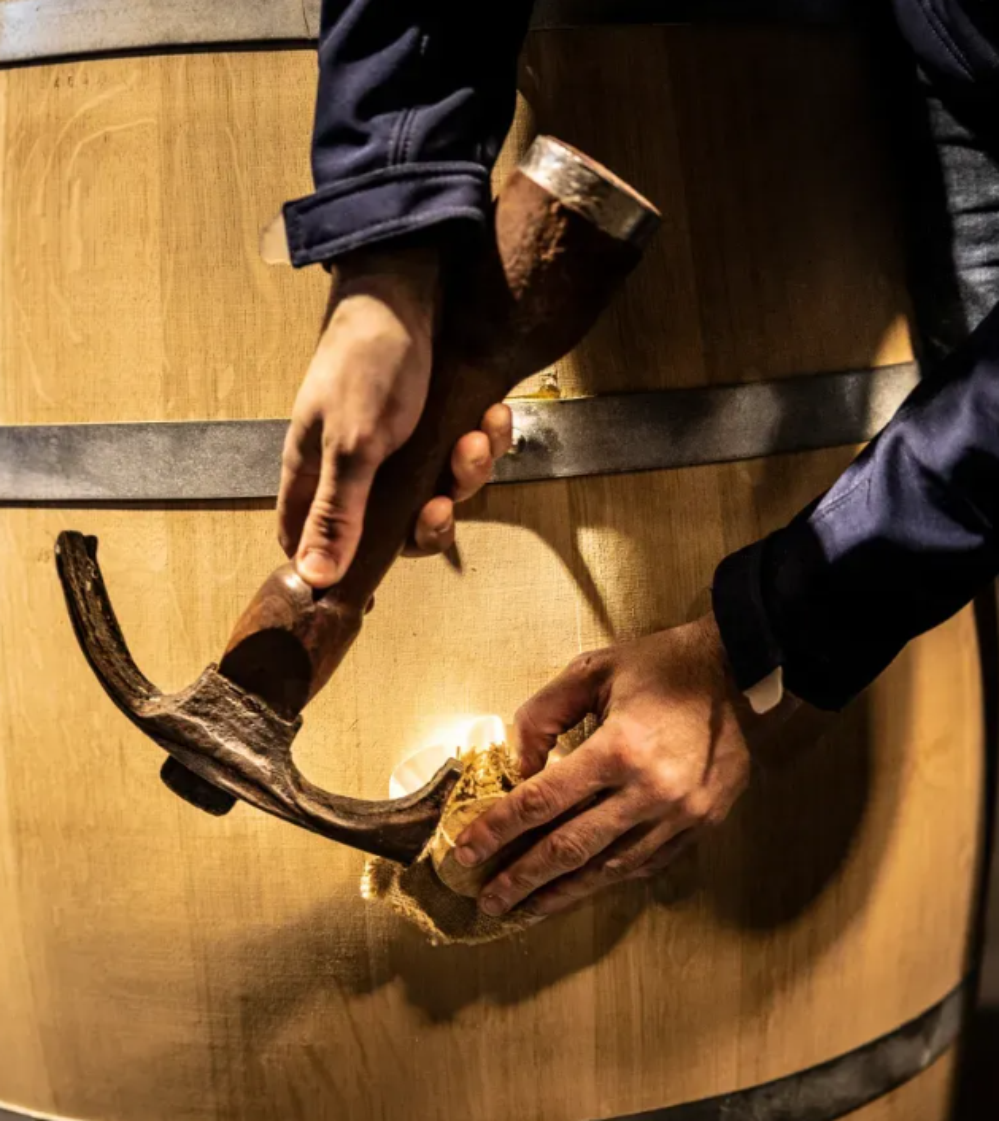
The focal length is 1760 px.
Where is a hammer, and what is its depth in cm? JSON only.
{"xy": [310, 626], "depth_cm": 82.2}
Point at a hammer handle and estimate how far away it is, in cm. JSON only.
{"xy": [467, 380], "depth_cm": 83.1}
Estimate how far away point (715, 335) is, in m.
0.919
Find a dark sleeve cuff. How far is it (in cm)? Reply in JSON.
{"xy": [385, 208], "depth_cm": 80.7}
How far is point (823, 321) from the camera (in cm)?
94.0
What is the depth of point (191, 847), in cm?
93.2
